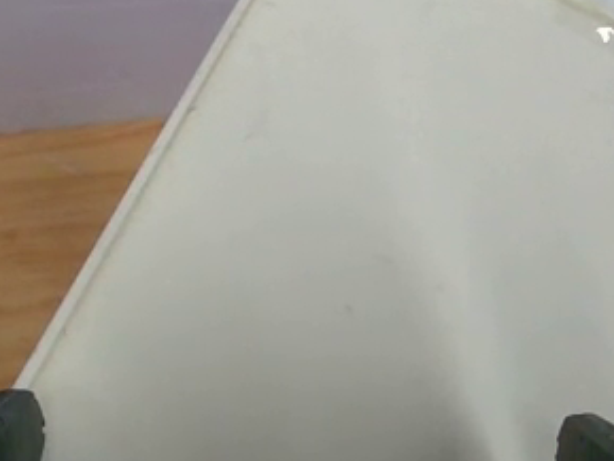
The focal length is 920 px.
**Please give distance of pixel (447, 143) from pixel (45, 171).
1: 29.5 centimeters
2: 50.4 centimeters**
1: 29.5 centimeters

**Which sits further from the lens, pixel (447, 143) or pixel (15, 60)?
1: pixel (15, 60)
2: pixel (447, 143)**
1: pixel (15, 60)

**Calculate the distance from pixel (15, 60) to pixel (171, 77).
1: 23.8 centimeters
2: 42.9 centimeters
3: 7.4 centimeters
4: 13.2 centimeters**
3: 7.4 centimeters

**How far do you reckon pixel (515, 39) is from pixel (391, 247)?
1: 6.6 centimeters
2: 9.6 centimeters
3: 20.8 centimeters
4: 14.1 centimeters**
1: 6.6 centimeters

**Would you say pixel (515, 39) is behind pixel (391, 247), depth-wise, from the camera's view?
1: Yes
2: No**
1: Yes

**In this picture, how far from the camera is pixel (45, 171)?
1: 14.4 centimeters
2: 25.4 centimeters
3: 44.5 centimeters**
3: 44.5 centimeters

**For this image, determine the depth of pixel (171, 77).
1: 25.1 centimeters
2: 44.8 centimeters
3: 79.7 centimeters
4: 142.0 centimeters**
2: 44.8 centimeters

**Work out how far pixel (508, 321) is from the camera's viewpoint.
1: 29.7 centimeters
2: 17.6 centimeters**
2: 17.6 centimeters

